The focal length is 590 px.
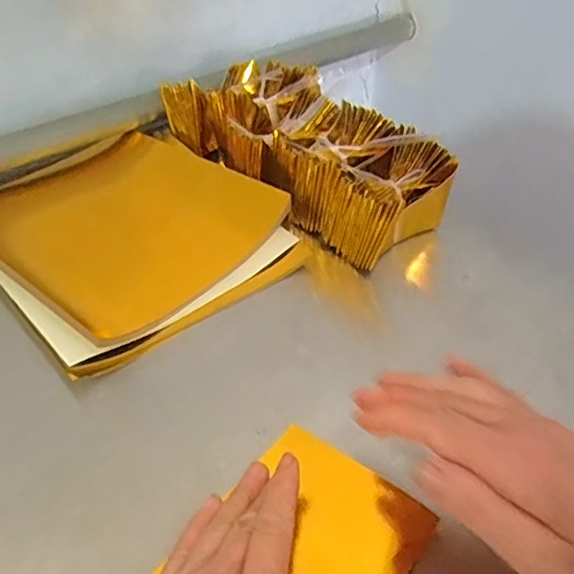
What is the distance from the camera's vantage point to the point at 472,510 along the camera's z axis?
0.870 ft

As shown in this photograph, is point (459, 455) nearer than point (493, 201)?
Yes

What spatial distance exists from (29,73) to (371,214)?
394 mm

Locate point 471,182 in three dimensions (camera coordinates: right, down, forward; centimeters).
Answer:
(27.0, -15.3, 87.0)

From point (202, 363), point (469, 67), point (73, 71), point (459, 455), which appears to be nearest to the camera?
point (459, 455)

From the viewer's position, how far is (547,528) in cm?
25.1

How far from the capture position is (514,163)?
0.802m

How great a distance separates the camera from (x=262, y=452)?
0.369m

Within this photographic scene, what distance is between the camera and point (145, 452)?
1.237 ft

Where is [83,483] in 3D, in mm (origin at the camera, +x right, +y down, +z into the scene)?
(-125, 121, 364)

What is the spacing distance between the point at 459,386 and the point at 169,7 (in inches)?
20.34

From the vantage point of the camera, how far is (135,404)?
0.397 meters

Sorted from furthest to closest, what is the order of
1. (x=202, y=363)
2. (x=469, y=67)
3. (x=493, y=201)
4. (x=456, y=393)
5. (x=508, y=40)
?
(x=493, y=201) > (x=469, y=67) > (x=508, y=40) > (x=202, y=363) > (x=456, y=393)

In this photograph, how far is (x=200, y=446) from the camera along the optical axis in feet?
1.237

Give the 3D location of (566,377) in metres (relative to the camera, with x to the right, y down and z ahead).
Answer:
(0.196, 0.063, 0.415)

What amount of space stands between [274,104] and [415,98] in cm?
35.2

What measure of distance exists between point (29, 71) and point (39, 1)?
68 mm

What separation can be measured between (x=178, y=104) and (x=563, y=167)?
0.476 metres

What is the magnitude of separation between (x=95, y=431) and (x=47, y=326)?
0.092m

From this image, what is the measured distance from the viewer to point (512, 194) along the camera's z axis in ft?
2.720

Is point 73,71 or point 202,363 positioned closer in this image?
point 202,363

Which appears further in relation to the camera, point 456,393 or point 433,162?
point 433,162

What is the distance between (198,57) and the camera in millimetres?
681
